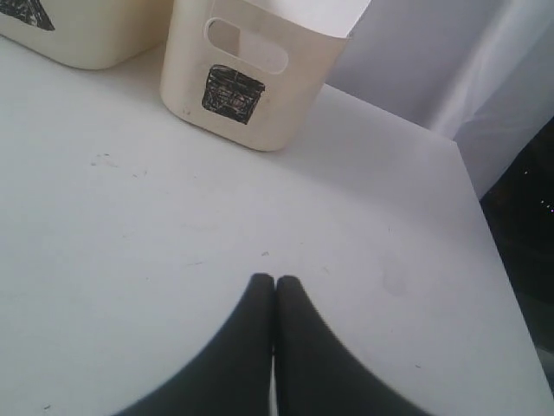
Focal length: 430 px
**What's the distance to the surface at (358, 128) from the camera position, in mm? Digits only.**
617

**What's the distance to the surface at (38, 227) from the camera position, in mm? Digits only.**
293

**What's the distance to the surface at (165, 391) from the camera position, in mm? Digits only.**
66

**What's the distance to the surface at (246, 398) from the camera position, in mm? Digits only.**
62

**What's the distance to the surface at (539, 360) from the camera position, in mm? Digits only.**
363

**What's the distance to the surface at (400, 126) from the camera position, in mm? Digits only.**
680

